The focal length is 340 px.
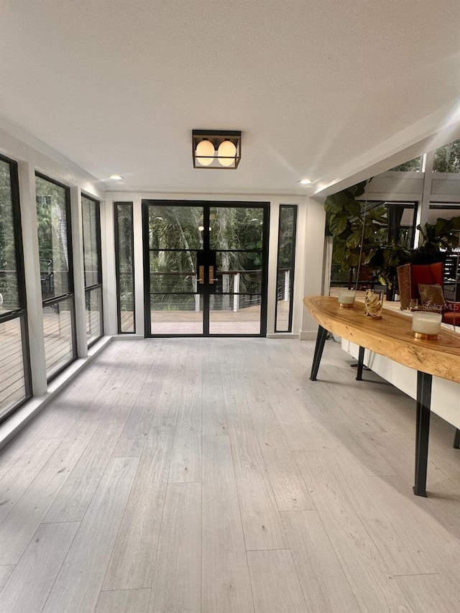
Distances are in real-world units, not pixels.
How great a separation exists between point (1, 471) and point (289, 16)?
9.40 feet

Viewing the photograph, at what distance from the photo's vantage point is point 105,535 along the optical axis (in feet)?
5.50

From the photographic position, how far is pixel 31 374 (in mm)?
3016

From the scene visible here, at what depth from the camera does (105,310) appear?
17.1 feet

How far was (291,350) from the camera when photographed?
4.91 m

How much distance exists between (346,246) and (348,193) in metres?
0.75

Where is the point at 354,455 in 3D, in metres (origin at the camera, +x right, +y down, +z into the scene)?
(0.87, 1.04, 2.37)

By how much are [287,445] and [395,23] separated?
2.43 m

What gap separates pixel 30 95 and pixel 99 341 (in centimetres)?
347

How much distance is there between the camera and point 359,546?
1.62m

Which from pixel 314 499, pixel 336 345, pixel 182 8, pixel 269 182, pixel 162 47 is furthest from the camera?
pixel 336 345

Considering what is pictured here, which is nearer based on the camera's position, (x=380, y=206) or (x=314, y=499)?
(x=314, y=499)

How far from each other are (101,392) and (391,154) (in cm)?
337

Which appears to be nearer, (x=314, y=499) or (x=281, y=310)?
(x=314, y=499)

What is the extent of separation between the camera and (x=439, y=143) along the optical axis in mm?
2527

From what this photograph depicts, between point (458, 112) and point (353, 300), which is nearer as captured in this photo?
point (458, 112)

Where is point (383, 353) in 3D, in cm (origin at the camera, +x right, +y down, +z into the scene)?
(93, 28, 206)

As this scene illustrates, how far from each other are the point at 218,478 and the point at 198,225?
13.0 ft

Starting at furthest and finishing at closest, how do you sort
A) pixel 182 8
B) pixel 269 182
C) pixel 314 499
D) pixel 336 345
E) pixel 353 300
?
1. pixel 336 345
2. pixel 269 182
3. pixel 353 300
4. pixel 314 499
5. pixel 182 8

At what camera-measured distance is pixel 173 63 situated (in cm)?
165

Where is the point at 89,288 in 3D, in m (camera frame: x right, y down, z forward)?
(-1.88, -0.24, 4.56)

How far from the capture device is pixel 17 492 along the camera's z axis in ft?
6.46

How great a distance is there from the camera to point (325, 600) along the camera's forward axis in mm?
1376
